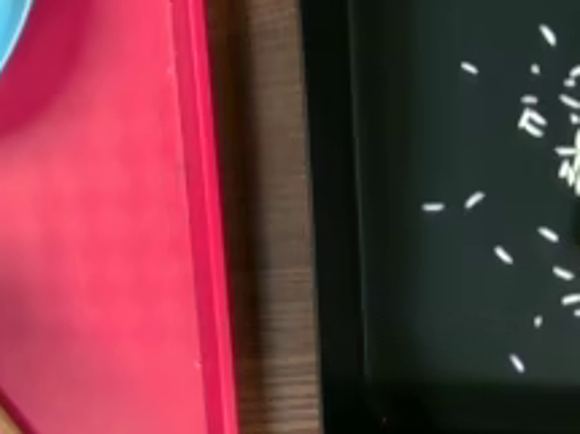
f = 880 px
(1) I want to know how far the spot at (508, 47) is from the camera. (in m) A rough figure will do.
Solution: 0.28 m
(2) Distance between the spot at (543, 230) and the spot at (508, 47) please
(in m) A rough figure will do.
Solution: 0.06 m
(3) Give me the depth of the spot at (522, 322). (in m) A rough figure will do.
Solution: 0.30 m
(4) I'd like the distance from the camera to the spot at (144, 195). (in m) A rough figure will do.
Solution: 0.31 m
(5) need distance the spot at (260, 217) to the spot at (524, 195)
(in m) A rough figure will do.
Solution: 0.09 m
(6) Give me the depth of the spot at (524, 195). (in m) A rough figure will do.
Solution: 0.29 m
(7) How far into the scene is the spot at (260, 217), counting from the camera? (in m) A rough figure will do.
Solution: 0.31 m
